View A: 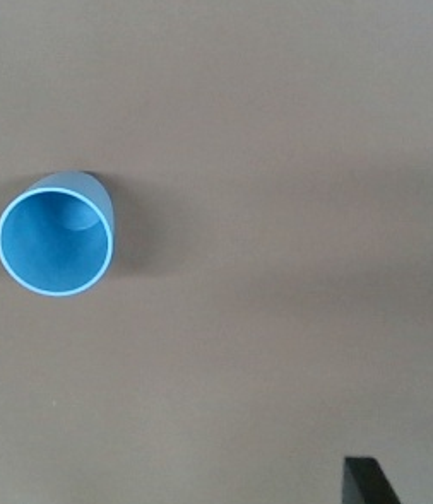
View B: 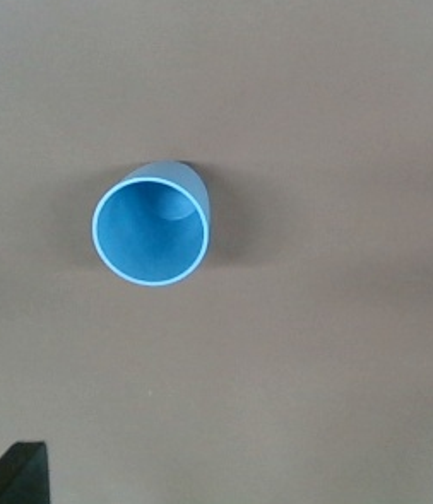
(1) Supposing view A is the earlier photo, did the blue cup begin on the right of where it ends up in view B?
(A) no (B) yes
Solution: A
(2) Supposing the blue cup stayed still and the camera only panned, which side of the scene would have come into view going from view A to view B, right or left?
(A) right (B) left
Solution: B
